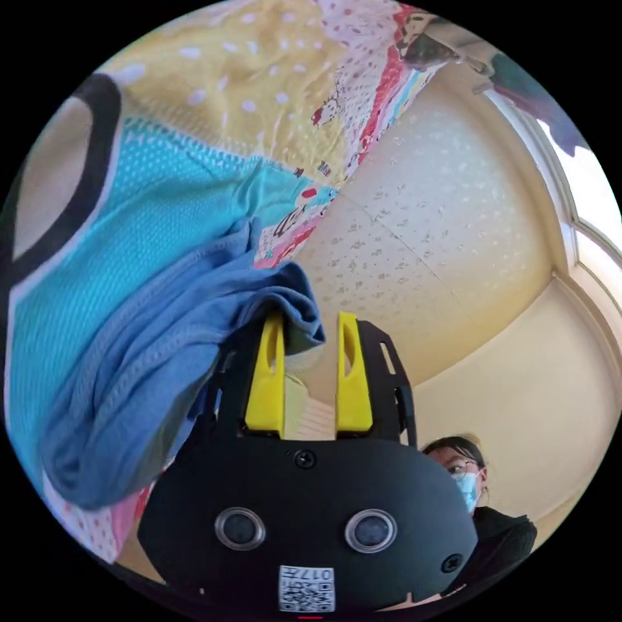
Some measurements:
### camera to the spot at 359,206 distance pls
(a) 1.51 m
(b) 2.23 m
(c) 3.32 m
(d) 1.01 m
d

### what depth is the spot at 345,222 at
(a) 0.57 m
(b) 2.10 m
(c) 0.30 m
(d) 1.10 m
d

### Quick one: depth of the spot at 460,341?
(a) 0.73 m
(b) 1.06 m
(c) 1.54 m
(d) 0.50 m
c

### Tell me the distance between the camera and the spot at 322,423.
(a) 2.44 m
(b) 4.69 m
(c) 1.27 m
a

